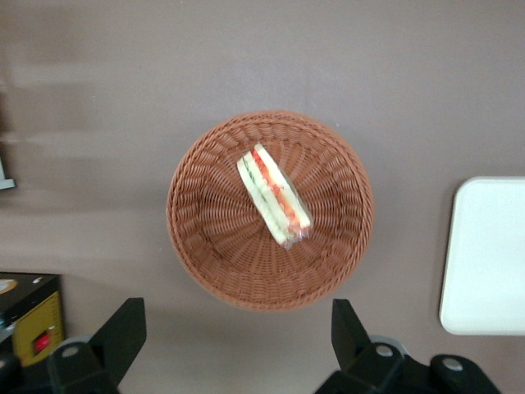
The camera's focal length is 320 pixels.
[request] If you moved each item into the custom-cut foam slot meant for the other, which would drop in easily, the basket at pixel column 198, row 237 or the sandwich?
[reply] the sandwich
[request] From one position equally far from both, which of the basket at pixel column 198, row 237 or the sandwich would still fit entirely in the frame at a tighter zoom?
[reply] the sandwich
